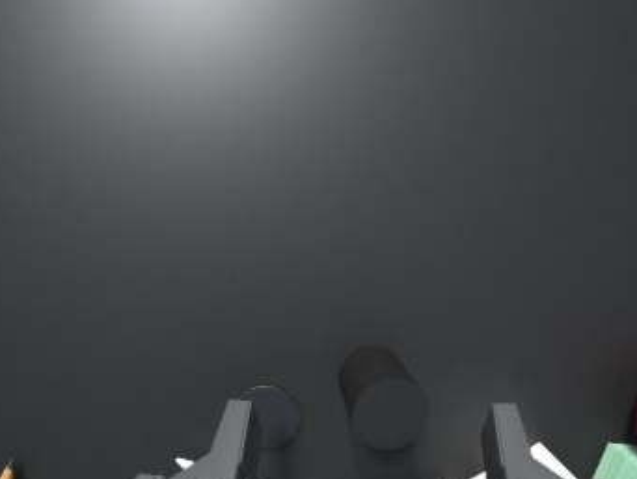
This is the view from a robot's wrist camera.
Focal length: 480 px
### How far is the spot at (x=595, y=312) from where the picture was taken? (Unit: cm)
approx. 16.5cm

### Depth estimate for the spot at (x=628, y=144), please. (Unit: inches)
approx. 6.3in

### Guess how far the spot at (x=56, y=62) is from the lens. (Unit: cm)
approx. 14.0cm

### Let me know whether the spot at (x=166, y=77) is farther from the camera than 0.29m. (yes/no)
no

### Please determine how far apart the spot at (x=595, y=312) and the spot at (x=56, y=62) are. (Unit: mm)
approx. 216mm

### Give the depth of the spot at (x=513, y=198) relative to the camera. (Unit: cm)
approx. 15.8cm

